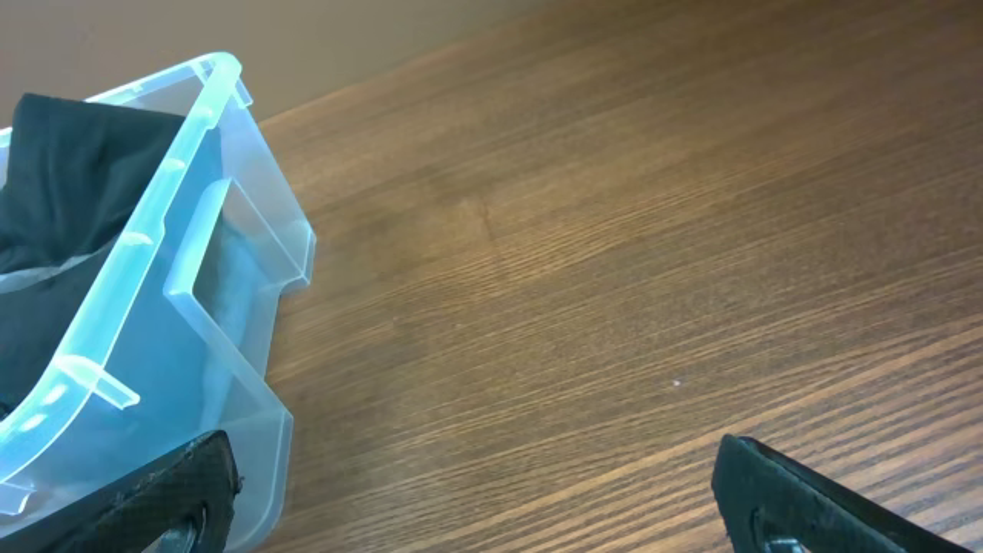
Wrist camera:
the black cloth at (x=86, y=146) horizontal side vs hand: left
wrist cam up-down from the gripper's centerline to the black cloth at (x=86, y=146) (millimetres): up 25
forward distance from the jaw tips along the approach axis to the black cloth at (x=86, y=146) (millimetres): 186
